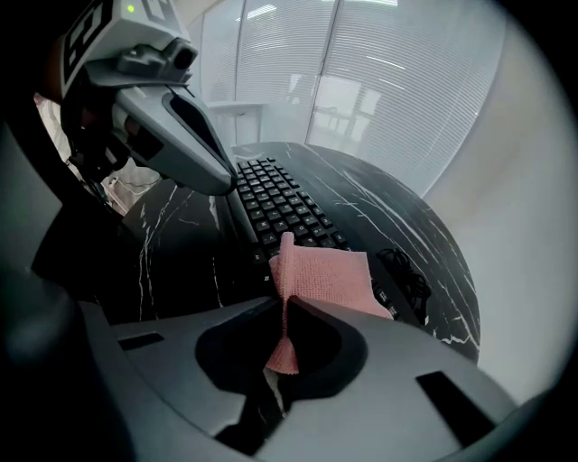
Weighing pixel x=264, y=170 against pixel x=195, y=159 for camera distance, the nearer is pixel x=195, y=159.
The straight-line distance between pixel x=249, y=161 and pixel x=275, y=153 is 0.115 m.
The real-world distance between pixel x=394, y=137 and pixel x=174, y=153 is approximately 1.150 m.
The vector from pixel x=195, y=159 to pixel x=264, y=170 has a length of 0.174 m.
